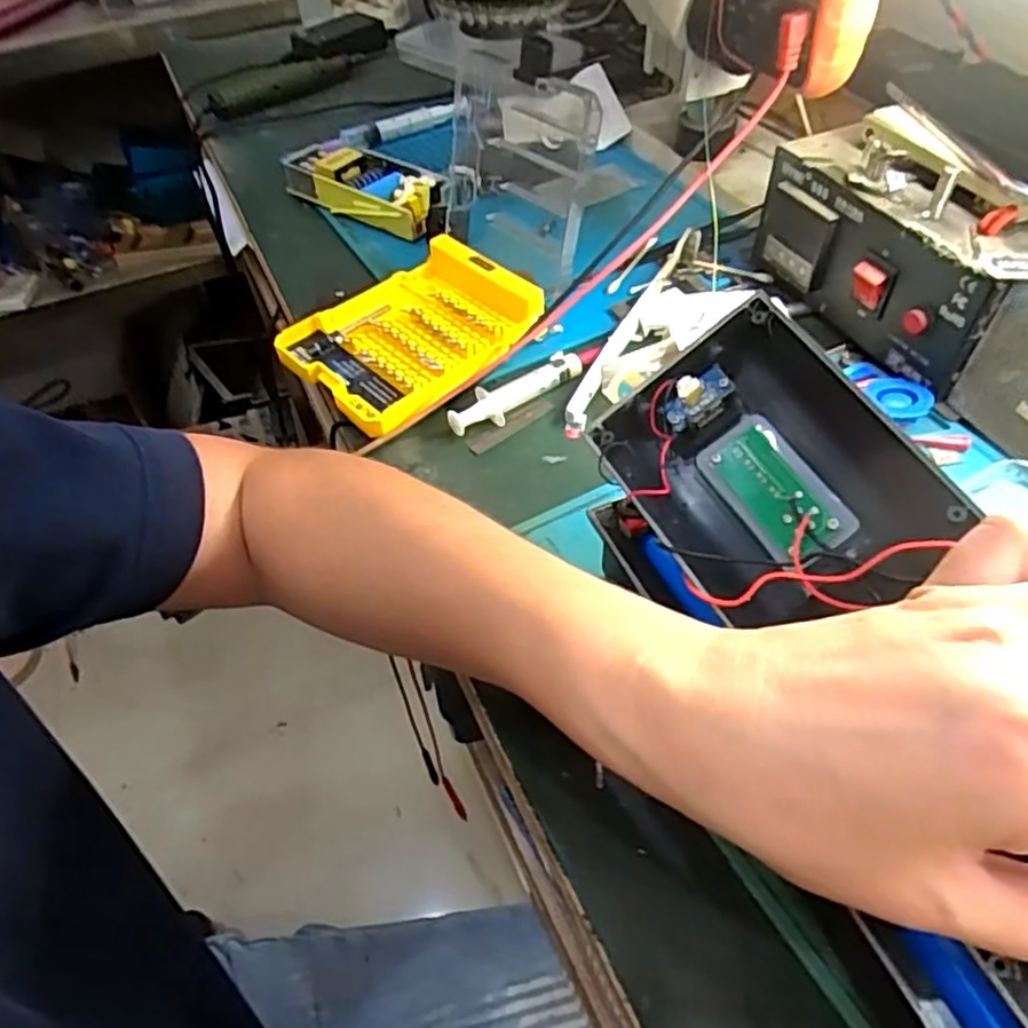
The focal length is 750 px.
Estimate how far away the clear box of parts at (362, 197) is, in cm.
58.1
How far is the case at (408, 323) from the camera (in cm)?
46.1
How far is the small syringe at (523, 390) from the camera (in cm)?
44.0
